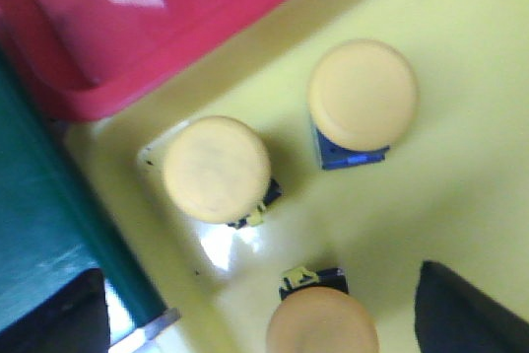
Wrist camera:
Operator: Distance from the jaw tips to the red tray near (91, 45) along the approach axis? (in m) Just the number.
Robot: 0.165
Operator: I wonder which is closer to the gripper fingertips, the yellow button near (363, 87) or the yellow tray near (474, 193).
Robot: yellow button
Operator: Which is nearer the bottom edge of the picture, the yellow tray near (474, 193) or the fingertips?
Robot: the fingertips
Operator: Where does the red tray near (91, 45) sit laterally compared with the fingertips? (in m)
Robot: left 0.093
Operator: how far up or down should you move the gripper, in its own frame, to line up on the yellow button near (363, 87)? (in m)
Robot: up 0.039
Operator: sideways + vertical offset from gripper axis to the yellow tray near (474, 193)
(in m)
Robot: right 0.098 / down 0.021
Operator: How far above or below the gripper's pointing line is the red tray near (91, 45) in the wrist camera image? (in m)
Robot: up 0.042
